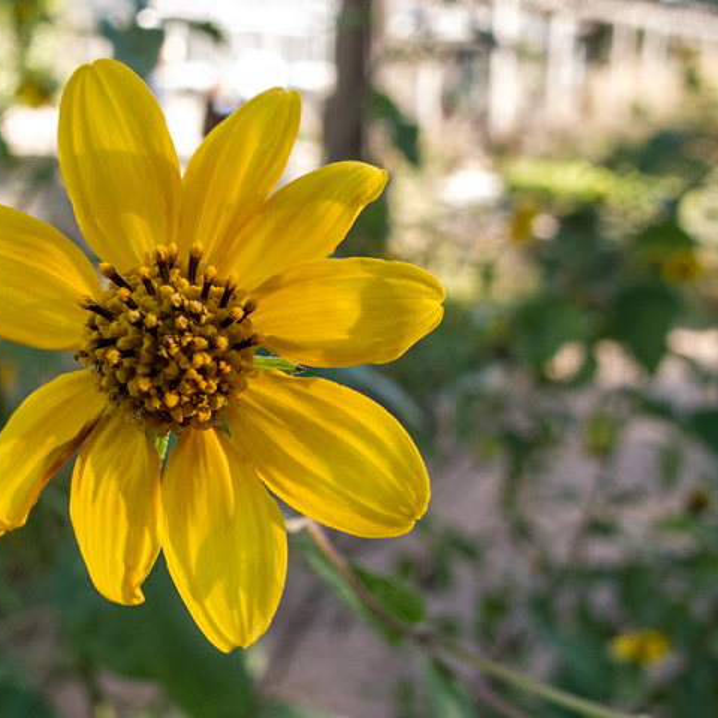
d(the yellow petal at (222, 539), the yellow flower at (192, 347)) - 23 millimetres
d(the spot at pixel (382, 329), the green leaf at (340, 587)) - 36 millimetres
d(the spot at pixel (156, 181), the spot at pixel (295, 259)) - 18 millimetres
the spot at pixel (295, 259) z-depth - 110 millimetres
